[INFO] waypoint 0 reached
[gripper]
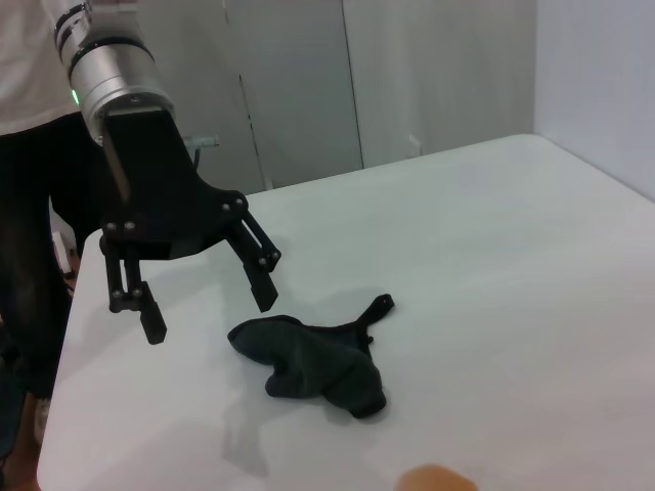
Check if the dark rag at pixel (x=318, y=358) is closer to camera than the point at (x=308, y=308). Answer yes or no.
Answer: Yes.
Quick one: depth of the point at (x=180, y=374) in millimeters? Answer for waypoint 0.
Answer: 493 mm.
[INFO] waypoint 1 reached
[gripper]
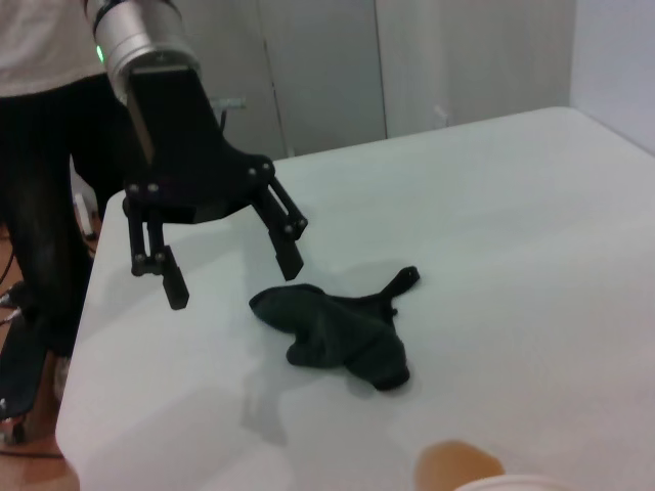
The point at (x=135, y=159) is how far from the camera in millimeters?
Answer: 1344 mm.
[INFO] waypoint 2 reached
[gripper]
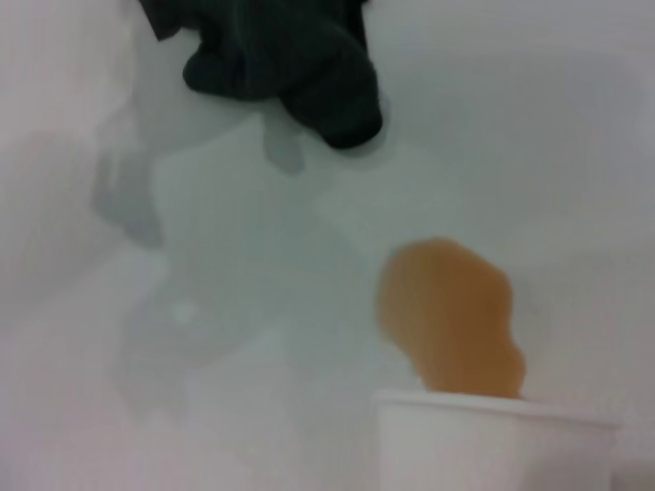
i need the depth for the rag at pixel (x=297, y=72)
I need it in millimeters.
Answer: 249 mm.
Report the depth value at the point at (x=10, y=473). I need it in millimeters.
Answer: 225 mm.
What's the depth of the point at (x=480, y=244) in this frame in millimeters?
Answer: 251 mm.
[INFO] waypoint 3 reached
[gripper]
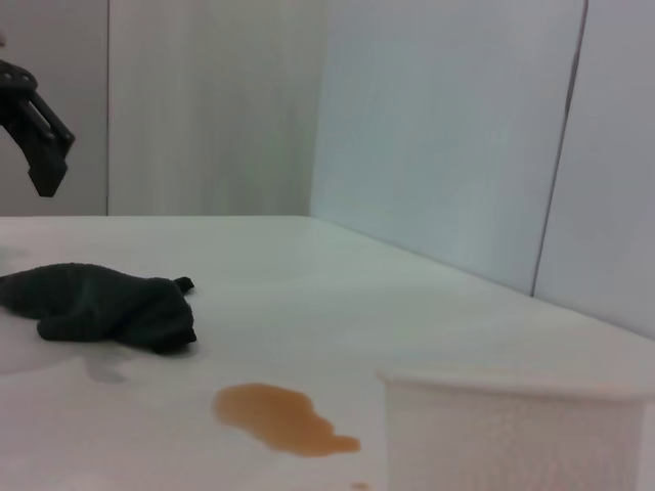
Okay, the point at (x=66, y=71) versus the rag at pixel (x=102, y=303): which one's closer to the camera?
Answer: The rag at pixel (x=102, y=303).
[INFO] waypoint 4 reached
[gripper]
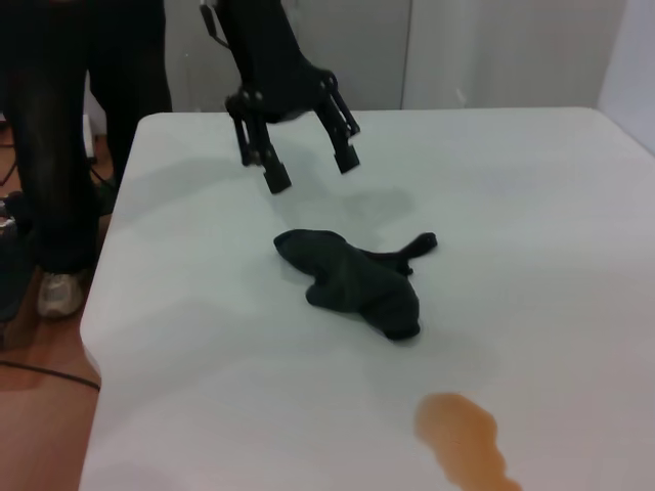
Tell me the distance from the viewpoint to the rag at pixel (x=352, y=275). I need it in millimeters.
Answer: 455 mm.
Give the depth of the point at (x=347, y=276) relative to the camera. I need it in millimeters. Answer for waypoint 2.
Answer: 248 mm.
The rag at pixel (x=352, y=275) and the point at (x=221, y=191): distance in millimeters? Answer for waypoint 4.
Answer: 206 mm.
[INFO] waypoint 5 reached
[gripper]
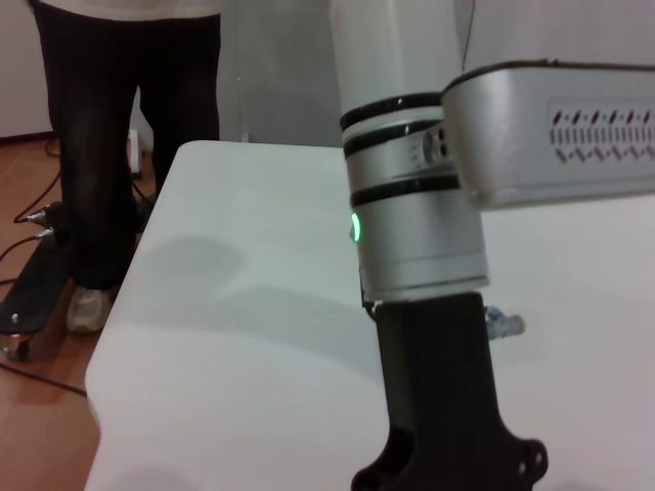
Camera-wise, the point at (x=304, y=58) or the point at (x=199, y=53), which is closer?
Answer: The point at (x=199, y=53).
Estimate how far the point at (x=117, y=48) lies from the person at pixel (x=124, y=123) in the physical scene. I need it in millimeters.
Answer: 171 mm.
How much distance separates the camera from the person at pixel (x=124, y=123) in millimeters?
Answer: 1274 mm.
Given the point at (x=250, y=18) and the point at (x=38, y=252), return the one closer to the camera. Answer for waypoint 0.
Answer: The point at (x=38, y=252).
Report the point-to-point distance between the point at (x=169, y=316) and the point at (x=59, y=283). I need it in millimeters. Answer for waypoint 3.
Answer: 75 mm.
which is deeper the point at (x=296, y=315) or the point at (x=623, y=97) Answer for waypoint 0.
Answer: The point at (x=623, y=97).
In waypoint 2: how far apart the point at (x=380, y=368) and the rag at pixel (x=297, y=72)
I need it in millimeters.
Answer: 121 mm.
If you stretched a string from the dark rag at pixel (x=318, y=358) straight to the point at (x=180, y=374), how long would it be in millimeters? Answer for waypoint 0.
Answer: 126 mm.
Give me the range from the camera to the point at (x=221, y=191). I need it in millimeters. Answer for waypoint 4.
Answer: 602 mm.
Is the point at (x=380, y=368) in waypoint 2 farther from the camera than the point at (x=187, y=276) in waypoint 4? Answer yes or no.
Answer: No.
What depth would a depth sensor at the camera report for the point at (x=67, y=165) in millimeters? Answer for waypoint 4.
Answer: 1312 mm.
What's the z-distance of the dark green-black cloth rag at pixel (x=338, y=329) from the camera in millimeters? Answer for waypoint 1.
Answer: 426 mm.
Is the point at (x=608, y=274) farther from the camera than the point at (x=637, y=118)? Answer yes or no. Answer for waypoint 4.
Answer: No.
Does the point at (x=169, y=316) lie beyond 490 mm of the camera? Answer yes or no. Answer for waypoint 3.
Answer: No.
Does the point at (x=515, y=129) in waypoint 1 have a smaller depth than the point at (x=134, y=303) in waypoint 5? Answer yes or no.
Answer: No.
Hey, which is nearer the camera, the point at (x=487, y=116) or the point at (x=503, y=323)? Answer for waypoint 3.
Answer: The point at (x=503, y=323).
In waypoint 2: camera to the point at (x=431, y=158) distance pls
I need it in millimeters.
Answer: 268 mm.
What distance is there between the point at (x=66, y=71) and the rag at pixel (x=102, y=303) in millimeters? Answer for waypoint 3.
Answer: 1460 mm.
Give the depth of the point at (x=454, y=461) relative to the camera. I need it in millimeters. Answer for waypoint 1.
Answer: 367 mm.
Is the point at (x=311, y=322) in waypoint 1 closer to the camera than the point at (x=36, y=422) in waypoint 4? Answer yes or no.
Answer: Yes.
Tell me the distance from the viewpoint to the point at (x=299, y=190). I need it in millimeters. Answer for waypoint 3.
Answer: 1157 mm.
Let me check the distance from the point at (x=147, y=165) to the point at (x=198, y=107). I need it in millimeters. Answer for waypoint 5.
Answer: 684 mm.
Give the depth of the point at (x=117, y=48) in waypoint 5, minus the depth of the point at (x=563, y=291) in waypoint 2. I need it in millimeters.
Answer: 905 mm.
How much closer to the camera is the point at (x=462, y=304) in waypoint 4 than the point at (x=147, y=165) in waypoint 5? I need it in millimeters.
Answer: 1466 mm.
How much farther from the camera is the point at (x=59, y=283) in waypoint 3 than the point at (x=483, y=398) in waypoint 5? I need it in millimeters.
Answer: 117 mm.
